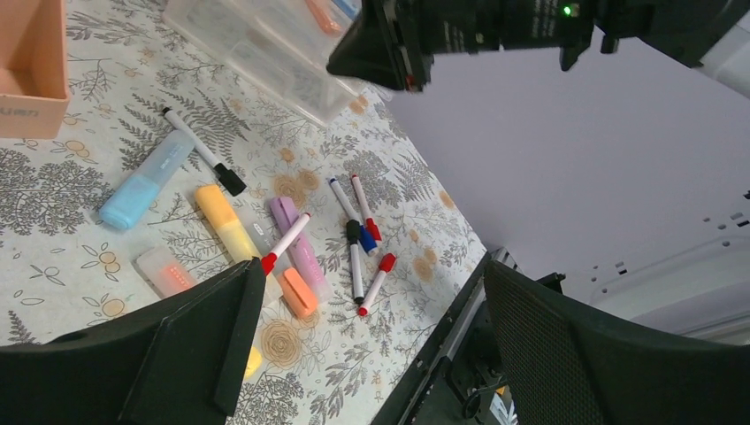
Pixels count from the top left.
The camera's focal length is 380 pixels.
So, is the purple highlighter at <285, 212> currently right of my fingers?
Options: Yes | No
No
Is the red-capped marker at <389, 260> within 14 cm of the gripper's fingertips, taking the shortest straight path?
Options: Yes | No
No
which way should the yellow highlighter at <214, 205> move sideways to be horizontally centered in the image? one word please.
Options: right | left
right
